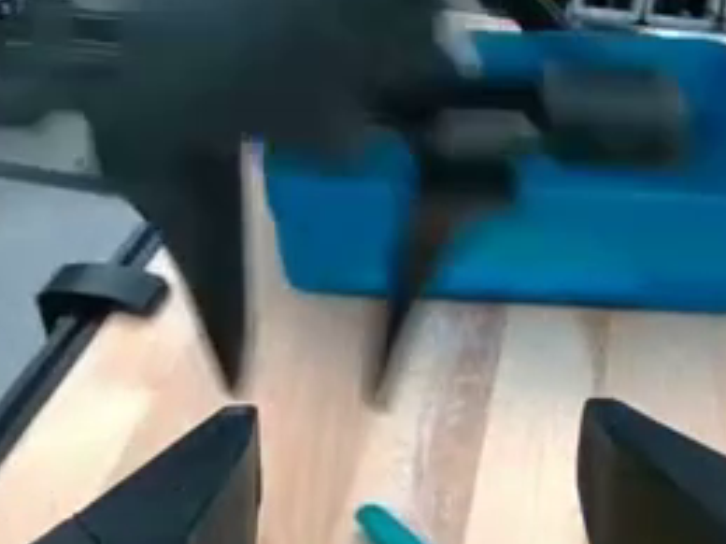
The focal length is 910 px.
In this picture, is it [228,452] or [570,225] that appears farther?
[570,225]

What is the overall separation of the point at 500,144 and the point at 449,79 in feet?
0.068

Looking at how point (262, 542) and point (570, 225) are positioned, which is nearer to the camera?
point (262, 542)

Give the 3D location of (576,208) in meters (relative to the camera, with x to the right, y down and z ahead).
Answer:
(0.093, -0.028, 0.403)

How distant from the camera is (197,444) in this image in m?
0.091

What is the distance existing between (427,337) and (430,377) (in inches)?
1.03

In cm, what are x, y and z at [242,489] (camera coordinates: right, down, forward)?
(-1.2, 2.1, 8.9)

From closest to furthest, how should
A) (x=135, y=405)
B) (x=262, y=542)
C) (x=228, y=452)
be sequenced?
1. (x=228, y=452)
2. (x=262, y=542)
3. (x=135, y=405)

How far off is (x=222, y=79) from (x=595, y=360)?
0.934 feet

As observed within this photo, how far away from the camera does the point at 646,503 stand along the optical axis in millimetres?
88

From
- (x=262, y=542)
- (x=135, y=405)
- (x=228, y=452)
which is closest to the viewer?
(x=228, y=452)

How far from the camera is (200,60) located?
171mm

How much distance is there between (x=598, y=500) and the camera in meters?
0.099

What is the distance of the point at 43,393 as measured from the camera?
389mm

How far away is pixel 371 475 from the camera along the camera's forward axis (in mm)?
357

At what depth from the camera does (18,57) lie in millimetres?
216

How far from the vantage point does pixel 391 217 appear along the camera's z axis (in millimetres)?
412

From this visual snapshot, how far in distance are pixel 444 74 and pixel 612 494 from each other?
0.146 m

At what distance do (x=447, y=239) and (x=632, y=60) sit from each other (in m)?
0.352

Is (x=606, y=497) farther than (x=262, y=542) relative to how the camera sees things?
No

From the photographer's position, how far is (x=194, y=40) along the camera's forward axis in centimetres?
16.9

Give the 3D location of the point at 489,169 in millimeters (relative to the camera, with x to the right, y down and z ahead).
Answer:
(30, -25, 220)

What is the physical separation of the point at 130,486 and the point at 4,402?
0.331m
